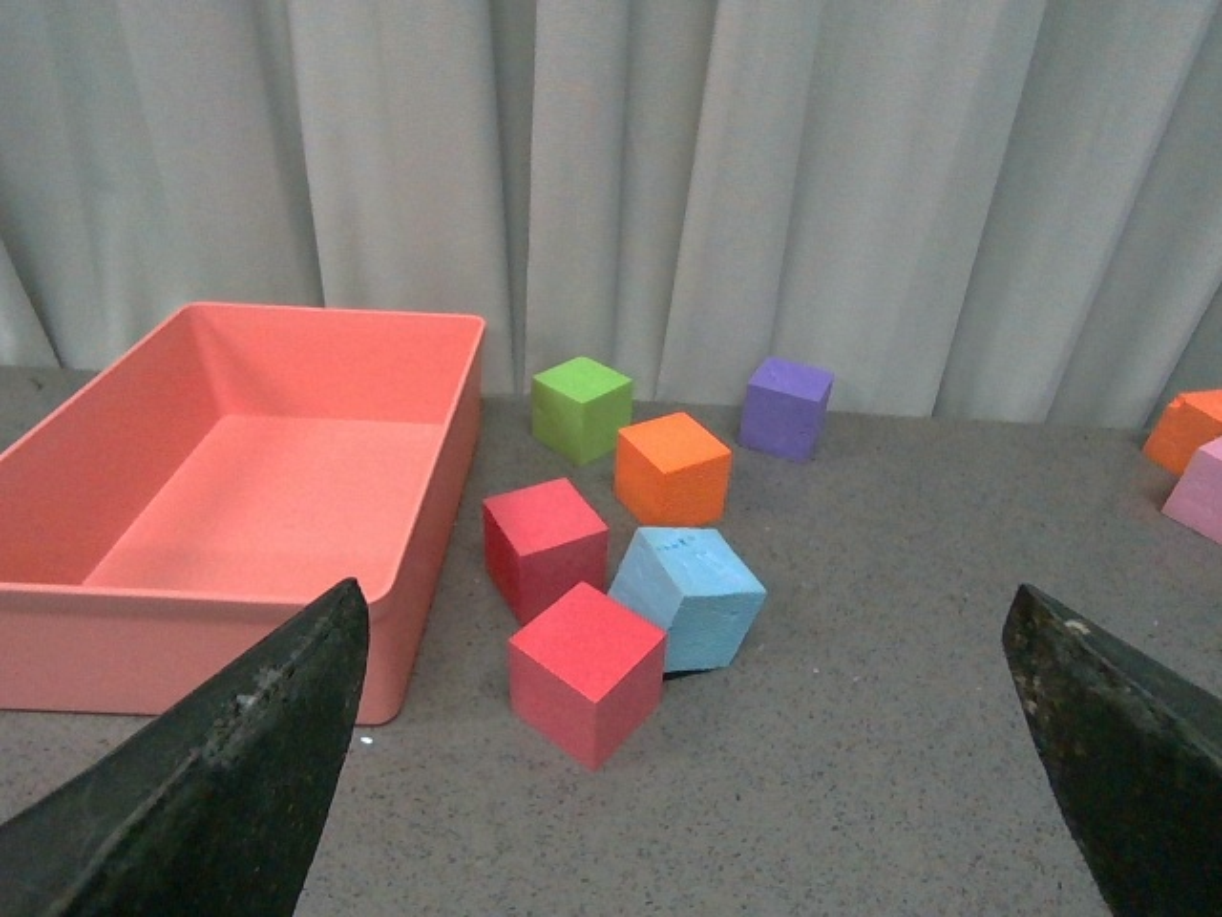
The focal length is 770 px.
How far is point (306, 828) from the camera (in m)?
0.084
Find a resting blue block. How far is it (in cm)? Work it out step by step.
Pixel: (680, 577)
Edge pixels: (636, 534), (735, 653)
Apparent span = √((735 - 636)² + (653 - 534)²) = 155 px
Physical span ≈ 9.0 cm
Depth = focal length · physical span / apparent span = 770 · 9.0 / 155 = 44.7 cm
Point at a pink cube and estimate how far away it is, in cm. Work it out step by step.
Pixel: (587, 660)
Edge pixels: (539, 731), (629, 612)
Apparent span = √((629 - 539)² + (731 - 612)²) = 149 px
Physical span ≈ 7.8 cm
Depth = focal length · physical span / apparent span = 770 · 7.8 / 149 = 40.3 cm
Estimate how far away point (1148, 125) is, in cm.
57.5
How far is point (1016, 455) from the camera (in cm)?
68.9
